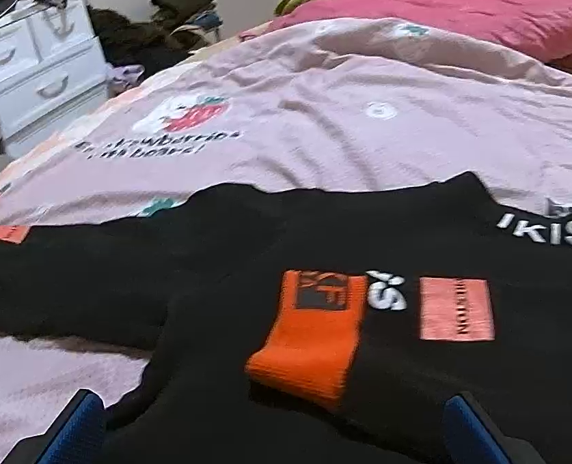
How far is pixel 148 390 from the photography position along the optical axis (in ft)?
0.636

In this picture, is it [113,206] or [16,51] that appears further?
[16,51]

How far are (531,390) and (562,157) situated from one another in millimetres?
295

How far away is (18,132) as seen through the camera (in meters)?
1.228

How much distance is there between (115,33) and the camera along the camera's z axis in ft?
5.151

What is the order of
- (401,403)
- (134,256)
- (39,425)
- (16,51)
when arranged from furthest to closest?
(16,51), (134,256), (39,425), (401,403)

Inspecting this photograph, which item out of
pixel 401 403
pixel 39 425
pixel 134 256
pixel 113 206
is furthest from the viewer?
pixel 113 206

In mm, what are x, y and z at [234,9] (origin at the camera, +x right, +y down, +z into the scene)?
(-360, -1655, 2770)

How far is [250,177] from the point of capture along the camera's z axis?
1.251 feet

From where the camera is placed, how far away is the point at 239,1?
2.789m

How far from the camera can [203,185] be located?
386mm

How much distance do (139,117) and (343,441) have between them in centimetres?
57.8

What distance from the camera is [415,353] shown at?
0.203 m

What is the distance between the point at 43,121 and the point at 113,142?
1.043 metres

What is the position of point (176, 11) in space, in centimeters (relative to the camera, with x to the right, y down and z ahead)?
(-55.4, -116.8, 193.1)

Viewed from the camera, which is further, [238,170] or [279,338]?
[238,170]

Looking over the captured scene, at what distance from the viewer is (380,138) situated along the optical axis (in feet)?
1.340

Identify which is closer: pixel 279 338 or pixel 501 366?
pixel 501 366

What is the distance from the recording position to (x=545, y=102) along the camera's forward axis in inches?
18.42

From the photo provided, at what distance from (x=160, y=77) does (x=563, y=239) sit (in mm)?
875

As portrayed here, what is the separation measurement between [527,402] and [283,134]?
0.353 m

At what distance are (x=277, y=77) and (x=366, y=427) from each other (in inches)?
20.40

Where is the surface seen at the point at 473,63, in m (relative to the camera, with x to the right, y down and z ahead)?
(0.284, -0.265, 0.561)
